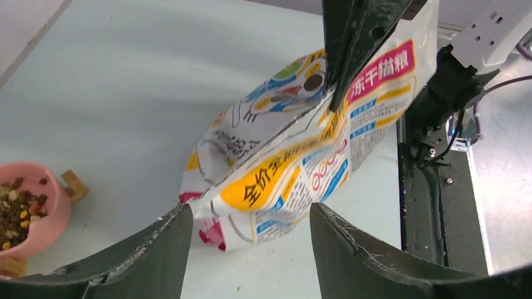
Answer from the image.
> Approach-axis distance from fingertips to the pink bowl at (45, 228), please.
10.9 cm
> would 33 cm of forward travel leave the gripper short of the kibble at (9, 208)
no
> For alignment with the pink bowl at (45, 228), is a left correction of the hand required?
yes
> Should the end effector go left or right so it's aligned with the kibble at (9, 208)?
left
